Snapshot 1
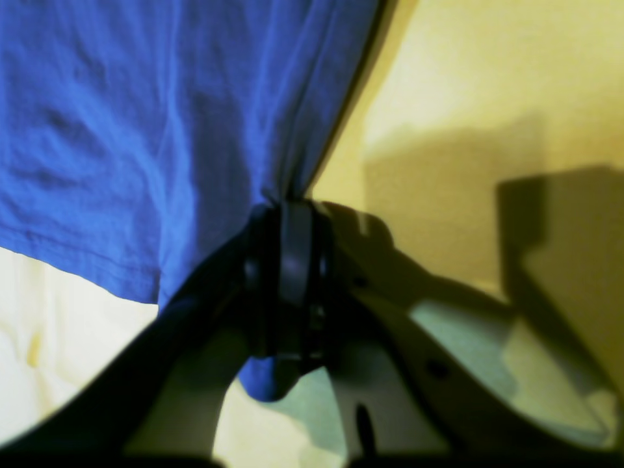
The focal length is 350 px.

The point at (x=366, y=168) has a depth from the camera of 105mm.
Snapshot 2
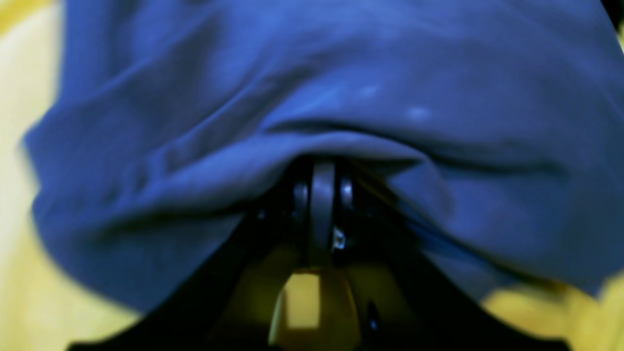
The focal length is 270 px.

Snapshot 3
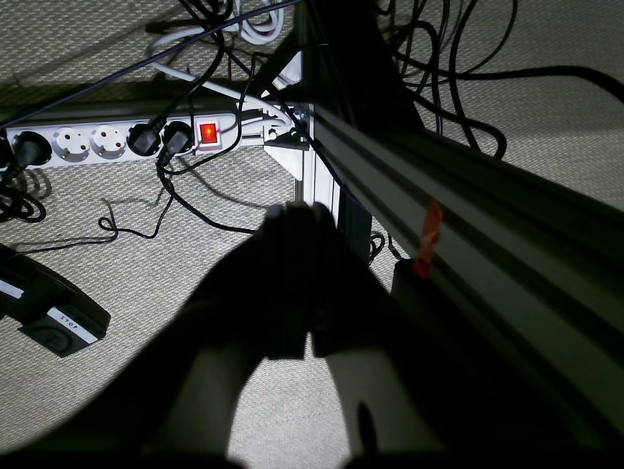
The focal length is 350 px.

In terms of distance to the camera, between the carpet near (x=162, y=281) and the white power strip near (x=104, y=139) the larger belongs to the carpet.
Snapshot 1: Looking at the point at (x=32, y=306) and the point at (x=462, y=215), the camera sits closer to the point at (x=462, y=215).
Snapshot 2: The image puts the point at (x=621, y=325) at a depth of 101mm.
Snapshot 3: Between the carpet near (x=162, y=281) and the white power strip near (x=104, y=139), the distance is 305mm.
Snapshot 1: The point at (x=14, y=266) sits 219mm from the camera.
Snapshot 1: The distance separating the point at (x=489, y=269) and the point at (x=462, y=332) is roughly 20mm.
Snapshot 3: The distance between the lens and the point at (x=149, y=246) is 641mm.
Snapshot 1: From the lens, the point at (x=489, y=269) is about 96mm away.
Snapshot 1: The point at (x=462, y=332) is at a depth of 102mm.
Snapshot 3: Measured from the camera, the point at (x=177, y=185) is 599mm away.
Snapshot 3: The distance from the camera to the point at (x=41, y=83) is 503mm.
